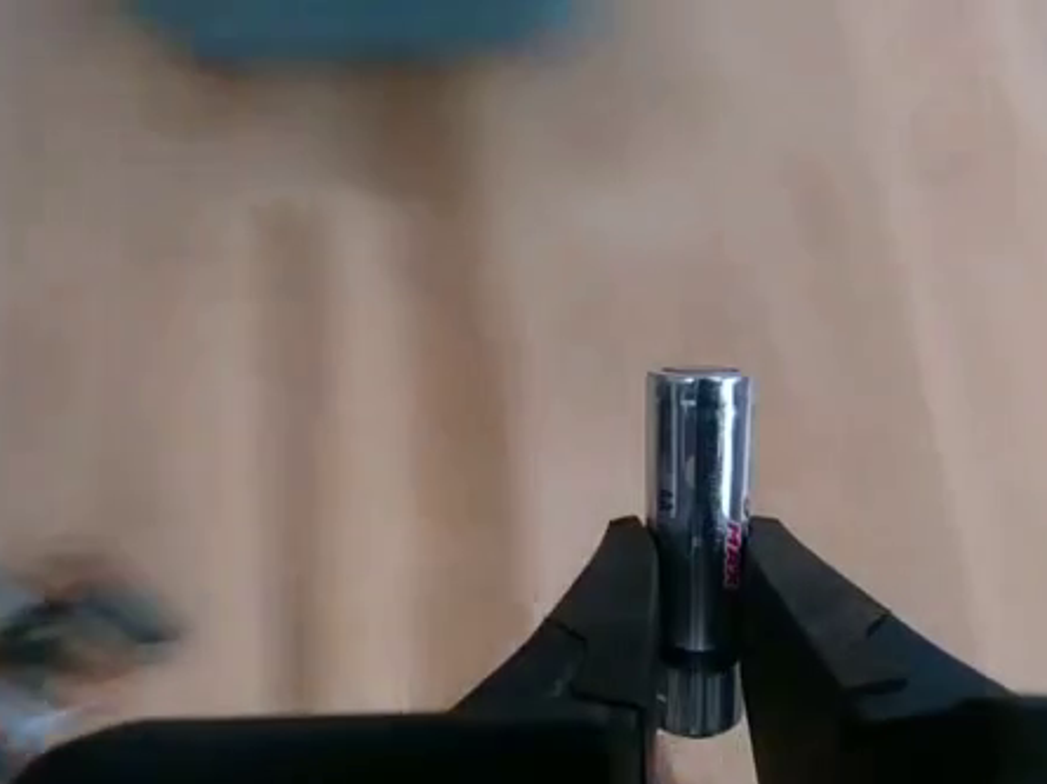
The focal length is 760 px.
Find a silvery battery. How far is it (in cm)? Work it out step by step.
Pixel: (697, 460)
Endpoints: (699, 370), (699, 735)
Apparent span = 735 − 370 = 365 px
True span ≈ 4.5 cm
Distance from the camera = focal length × true span / apparent span = 760 × 4.5 / 365 = 9.4 cm
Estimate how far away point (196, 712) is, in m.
0.251
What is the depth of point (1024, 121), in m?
0.266
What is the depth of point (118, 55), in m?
0.316
